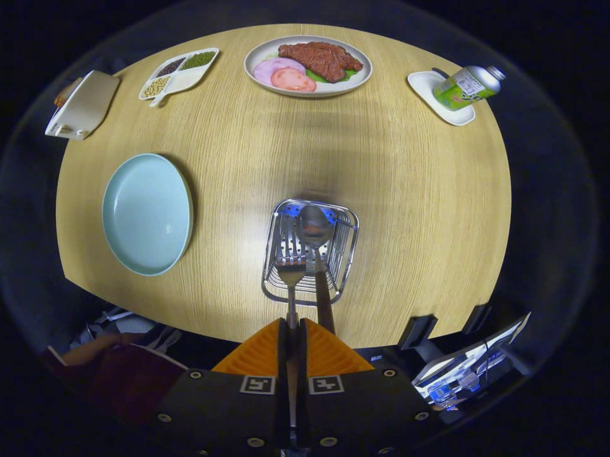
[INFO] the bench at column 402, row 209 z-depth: 11 inches
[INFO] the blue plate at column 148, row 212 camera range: 10 inches
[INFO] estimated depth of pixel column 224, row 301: 11 inches
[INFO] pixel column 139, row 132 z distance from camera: 10 inches
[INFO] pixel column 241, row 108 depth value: 10 inches
